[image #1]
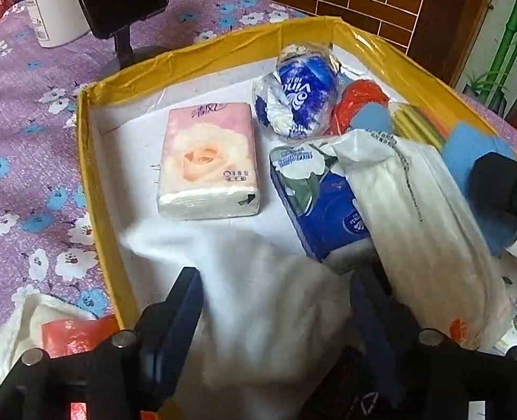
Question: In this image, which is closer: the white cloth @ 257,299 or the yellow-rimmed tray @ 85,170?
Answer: The white cloth

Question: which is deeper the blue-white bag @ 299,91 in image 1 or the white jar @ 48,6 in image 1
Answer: The white jar

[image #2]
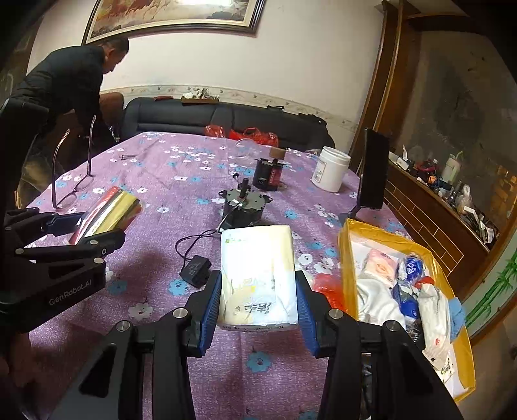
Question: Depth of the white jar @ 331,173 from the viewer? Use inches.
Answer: 18.8in

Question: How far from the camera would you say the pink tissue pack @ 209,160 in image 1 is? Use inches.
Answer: 6.9in

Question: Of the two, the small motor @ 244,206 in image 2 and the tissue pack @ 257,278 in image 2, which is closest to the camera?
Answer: The tissue pack

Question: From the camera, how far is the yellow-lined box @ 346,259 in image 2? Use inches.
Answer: 9.9in

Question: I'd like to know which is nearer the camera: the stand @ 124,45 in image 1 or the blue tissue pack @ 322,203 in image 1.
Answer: The blue tissue pack

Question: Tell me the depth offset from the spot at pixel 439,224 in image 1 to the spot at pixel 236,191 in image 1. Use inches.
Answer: 2.2in

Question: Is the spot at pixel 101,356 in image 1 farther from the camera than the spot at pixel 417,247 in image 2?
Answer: Nope

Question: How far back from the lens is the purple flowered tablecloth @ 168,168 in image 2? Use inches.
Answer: 16.6in

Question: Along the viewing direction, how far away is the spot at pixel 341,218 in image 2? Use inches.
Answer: 15.8in

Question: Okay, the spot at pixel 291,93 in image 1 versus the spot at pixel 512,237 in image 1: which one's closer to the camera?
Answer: The spot at pixel 512,237 in image 1

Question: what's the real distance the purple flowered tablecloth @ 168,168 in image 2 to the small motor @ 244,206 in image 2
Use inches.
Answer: 10.6in

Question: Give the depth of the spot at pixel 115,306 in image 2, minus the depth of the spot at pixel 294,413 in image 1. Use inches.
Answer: 1.0in

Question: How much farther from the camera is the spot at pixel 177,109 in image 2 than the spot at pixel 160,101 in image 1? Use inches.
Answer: 40.9in

